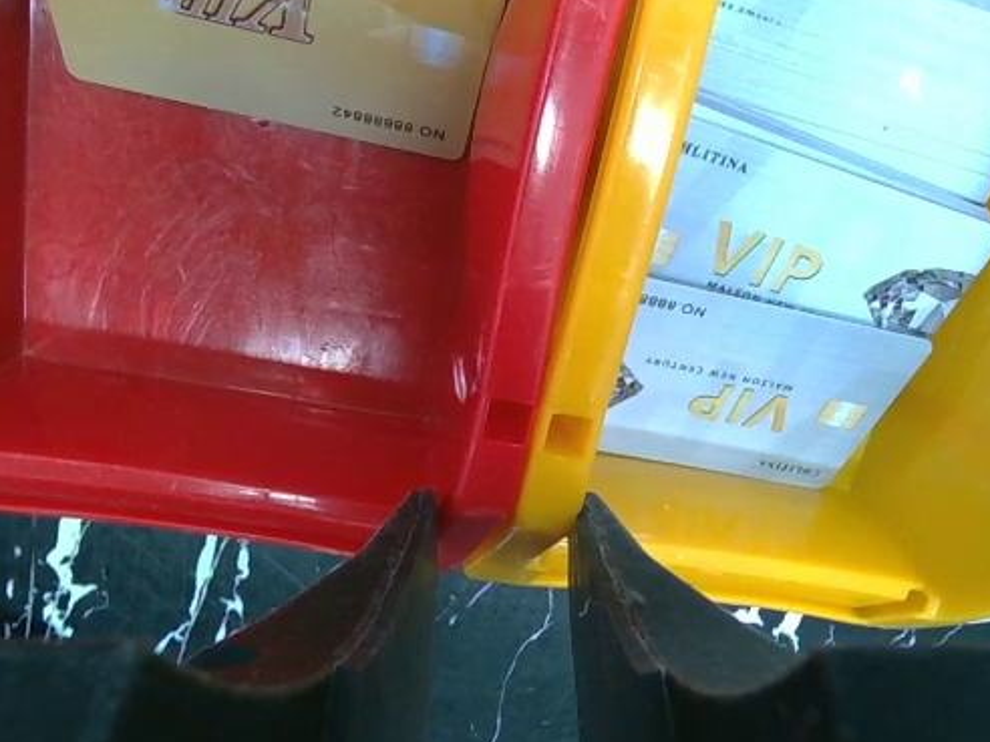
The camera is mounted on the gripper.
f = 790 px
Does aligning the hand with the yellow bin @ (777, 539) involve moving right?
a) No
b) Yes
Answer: b) Yes
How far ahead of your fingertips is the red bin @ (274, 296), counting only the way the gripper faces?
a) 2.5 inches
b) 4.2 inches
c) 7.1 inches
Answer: a) 2.5 inches
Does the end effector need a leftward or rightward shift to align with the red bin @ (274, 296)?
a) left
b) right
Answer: a) left
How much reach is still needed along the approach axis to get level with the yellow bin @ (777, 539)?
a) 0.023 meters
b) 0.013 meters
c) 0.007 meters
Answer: a) 0.023 meters
